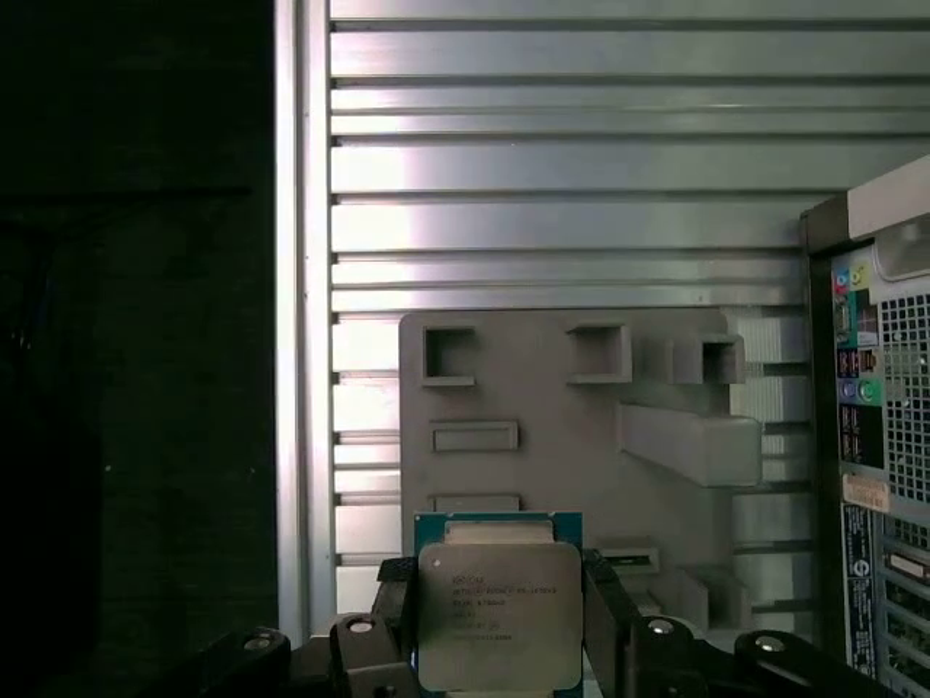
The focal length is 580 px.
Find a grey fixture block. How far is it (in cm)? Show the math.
Position in the image: (715, 451)
Opposite edges: (685, 475), (692, 413)
Apparent size = sqrt((692 - 685)^2 + (475 - 413)^2) = 62 px
Actual size: about 2.8 cm
Depth = focal length * actual size / apparent size = 580 * 2.8 / 62 = 26.2 cm
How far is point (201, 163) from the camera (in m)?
1.21
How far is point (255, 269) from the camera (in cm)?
121.2
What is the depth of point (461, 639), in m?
0.15
